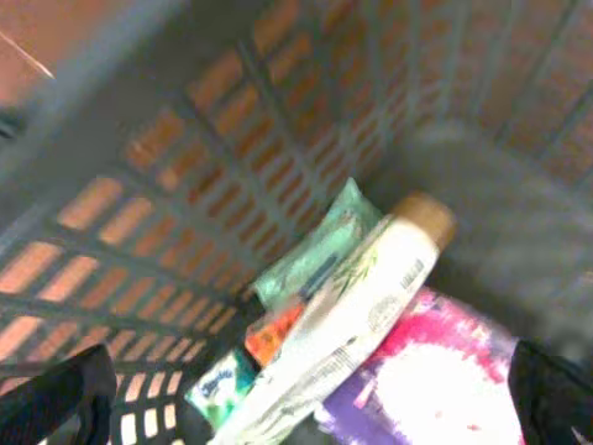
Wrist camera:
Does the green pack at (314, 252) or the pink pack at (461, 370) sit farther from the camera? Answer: The green pack.
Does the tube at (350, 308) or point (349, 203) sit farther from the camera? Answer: Point (349, 203).
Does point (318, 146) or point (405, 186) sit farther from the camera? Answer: Point (405, 186).
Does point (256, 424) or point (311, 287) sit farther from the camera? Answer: Point (311, 287).
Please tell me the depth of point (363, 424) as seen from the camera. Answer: 25.7 cm.
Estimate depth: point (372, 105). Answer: 27.4 cm.
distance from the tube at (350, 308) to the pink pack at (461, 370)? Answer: 8.6 cm.
